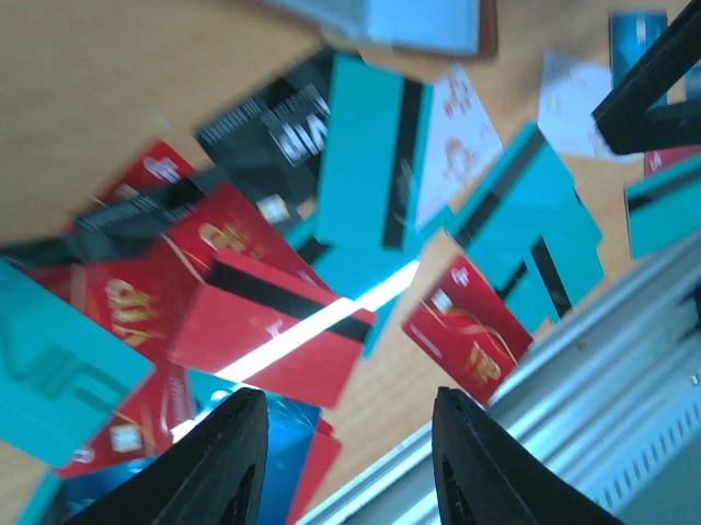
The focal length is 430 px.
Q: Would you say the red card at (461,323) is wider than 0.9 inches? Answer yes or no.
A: Yes.
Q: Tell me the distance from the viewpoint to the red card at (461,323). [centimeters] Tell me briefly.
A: The red card at (461,323) has a depth from the camera of 24.5 centimeters.
